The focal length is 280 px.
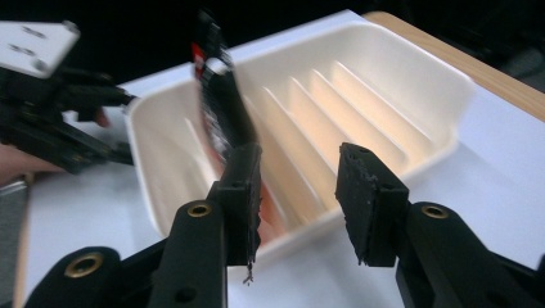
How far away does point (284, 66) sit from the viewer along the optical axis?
0.257 m

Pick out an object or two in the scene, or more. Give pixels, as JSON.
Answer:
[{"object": "packet", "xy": [219, 109]}]

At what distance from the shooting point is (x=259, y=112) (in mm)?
271

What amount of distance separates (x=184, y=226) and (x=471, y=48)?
63.18 inches

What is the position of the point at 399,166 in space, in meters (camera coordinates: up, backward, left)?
(-0.009, -0.206, -0.094)

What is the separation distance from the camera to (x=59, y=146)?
22.0 cm

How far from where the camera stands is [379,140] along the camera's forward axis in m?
0.218

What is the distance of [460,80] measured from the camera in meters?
0.206

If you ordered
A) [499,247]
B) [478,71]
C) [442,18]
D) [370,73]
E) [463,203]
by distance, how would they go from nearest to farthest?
[499,247] → [463,203] → [370,73] → [478,71] → [442,18]

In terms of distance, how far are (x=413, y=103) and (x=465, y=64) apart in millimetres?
212

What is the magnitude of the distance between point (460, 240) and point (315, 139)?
0.211 m

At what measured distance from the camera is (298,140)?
0.252 meters

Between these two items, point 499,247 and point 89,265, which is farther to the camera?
point 499,247

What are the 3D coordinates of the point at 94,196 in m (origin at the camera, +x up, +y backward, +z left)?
(-0.042, -0.271, 0.173)

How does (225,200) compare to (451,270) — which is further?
(225,200)

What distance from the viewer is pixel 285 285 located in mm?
207

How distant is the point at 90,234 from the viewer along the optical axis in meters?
0.246

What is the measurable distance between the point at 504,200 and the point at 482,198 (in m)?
0.017
